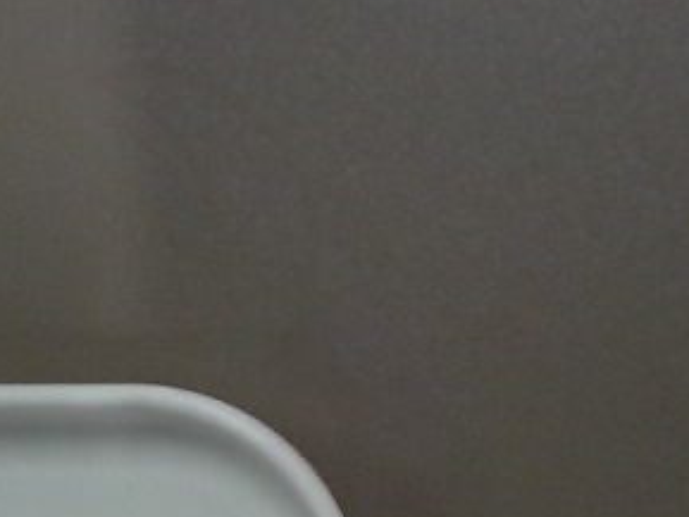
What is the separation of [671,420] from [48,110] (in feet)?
0.36

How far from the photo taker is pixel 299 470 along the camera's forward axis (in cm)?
17.0

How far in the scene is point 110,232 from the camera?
0.18m

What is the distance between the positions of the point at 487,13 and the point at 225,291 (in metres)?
0.06

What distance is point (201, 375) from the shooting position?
177 millimetres

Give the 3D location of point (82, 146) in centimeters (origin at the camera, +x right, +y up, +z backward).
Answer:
(-4.2, 1.8, -18.0)

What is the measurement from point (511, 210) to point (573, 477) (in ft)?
0.14

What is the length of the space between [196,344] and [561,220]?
61mm

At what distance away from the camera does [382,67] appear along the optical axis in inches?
6.83

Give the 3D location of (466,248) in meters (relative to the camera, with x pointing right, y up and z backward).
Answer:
(0.019, 0.001, -0.172)

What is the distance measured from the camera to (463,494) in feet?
0.56

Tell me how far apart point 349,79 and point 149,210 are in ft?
0.12

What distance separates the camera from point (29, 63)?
18.1 centimetres

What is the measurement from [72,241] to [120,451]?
0.114 feet

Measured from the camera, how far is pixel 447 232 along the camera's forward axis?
0.17 meters

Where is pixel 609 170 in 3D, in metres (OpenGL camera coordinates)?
(0.040, 0.013, -0.169)

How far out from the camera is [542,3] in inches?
6.71

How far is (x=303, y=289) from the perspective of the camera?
0.17 metres
